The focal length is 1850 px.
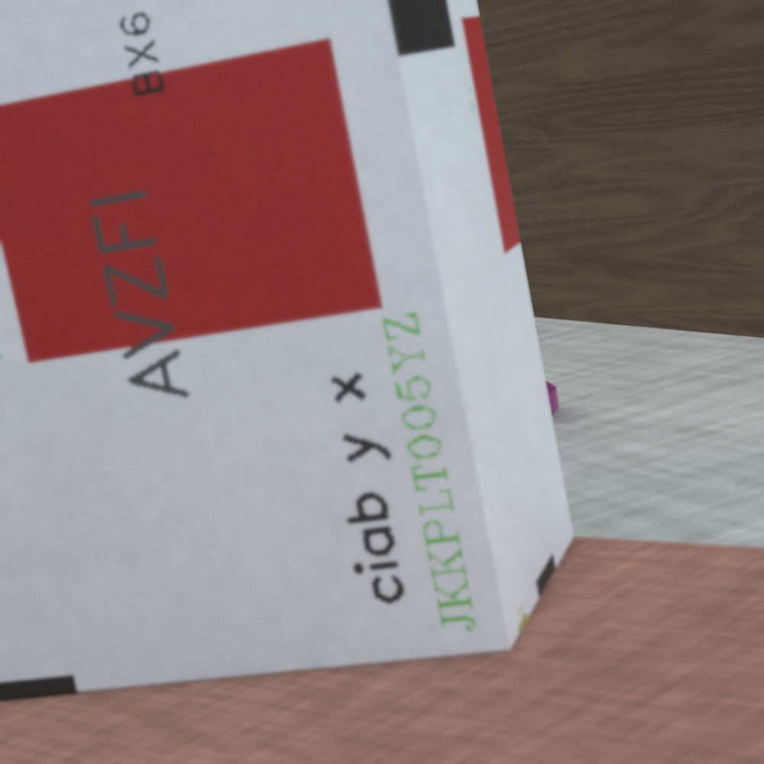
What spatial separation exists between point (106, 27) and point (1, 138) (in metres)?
0.026

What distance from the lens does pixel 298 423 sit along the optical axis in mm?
301

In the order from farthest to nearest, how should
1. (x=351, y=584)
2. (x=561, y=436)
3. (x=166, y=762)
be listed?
(x=561, y=436) → (x=351, y=584) → (x=166, y=762)

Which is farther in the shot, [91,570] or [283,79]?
[91,570]

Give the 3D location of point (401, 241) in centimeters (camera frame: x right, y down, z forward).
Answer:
(0.3, -2.2, 29.0)

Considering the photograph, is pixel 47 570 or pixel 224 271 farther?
pixel 47 570

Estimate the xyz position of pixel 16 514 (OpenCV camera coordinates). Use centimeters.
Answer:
(-6.3, 2.3, 31.8)

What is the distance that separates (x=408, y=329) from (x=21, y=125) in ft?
0.237

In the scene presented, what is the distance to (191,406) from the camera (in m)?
0.305

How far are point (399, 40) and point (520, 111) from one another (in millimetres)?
611

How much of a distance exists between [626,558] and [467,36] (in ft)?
0.326

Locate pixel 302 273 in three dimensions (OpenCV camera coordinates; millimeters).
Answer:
(-13, -17, 295)

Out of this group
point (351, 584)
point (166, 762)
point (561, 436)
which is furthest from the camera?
point (561, 436)

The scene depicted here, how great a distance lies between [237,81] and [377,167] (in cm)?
2.6

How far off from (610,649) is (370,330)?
63mm

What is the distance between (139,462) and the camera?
12.19 inches

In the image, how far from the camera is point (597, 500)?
39.0 cm

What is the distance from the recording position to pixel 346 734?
0.277m

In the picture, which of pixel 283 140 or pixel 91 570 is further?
pixel 91 570

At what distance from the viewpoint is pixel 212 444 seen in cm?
30.5

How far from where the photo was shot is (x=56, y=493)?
0.315 meters

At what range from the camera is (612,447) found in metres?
0.437

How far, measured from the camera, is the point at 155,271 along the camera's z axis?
11.87 inches
